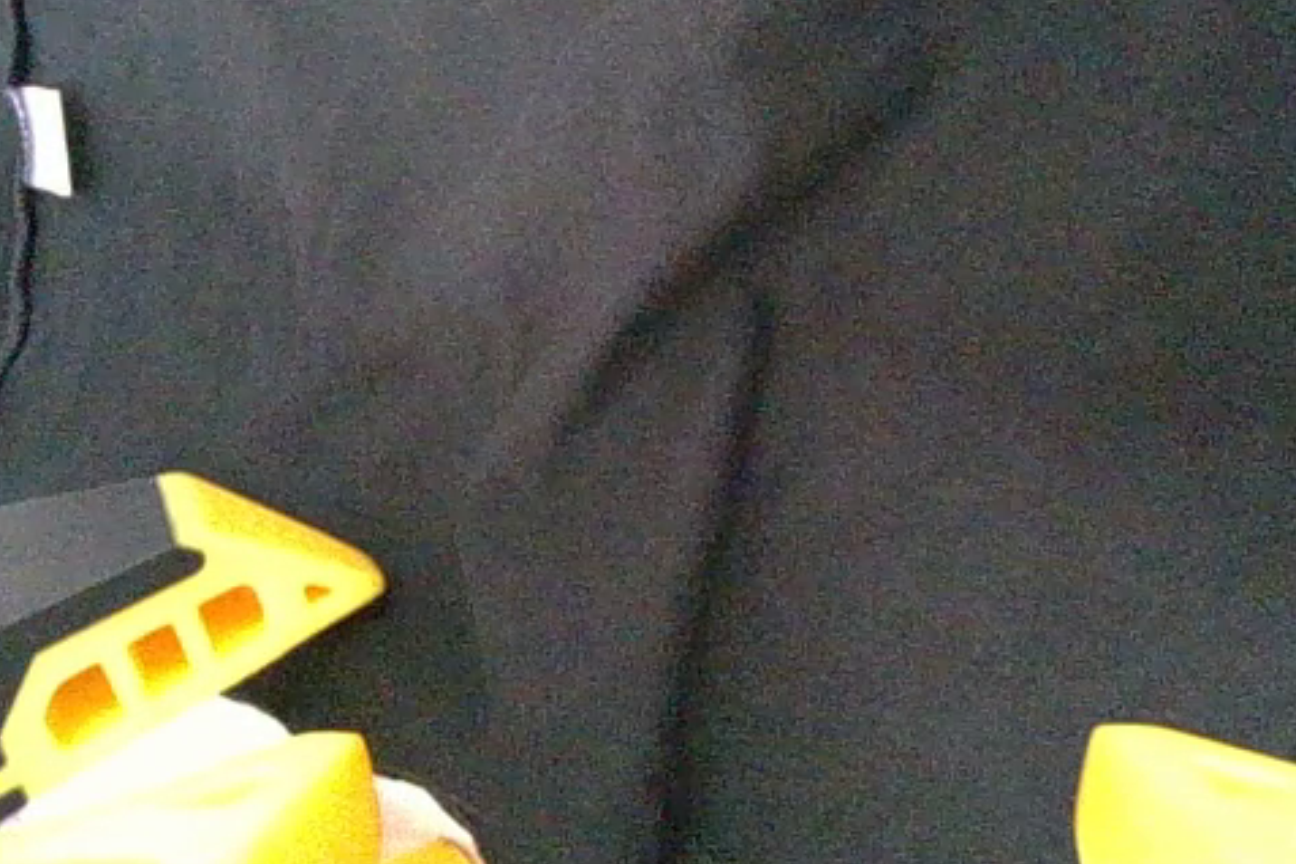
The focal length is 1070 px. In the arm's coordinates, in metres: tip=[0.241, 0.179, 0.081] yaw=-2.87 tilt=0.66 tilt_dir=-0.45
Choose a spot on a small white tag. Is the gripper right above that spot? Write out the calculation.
Small white tag: at (33, 101)
Spot straight below the gripper: (966, 612)
Offset right in the image ≈ -0.242 m
Offset up in the image ≈ 0.103 m
Image right, in the arm's axes = (cos(yaw), sin(yaw)) = (cos(-2.87), sin(-2.87)) = (-0.963, -0.268)
Image up, in the arm's axes = (-sin(yaw), cos(yaw)) = (0.268, -0.963)
Move = offset right × image right + offset up × image up = -0.242 × (-0.963, -0.268) + 0.103 × (0.268, -0.963) = (0.261, -0.034) m
New position = tip + move = (0.241, 0.179) + (0.261, -0.034) = (0.502, 0.145) m
Length of the move = √(0.261² + (-0.034)²) = 0.263 m
Lined up (within 0.02 m)? 0.263 ≥ 0.02, so no
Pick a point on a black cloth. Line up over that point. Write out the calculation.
Black cloth: at (892, 245)
Spot straight below the gripper: (966, 612)
Offset right in the image ≈ -0.011 m
Offset up in the image ≈ 0.052 m
Image right, in the arm's axes = (cos(yaw), sin(yaw)) = (cos(-2.87), sin(-2.87)) = (-0.963, -0.268)
Image up, in the arm's axes = (-sin(yaw), cos(yaw)) = (0.268, -0.963)
Move = offset right × image right + offset up × image up = -0.011 × (-0.963, -0.268) + 0.052 × (0.268, -0.963) = (0.025, -0.047) m
New position = tip + move = (0.241, 0.179) + (0.025, -0.047) = (0.266, 0.132) m
Length of the move = √(0.025² + (-0.047)²) = 0.053 m
Lined up already (within 0.02 m)? 0.053 ≥ 0.02, so no
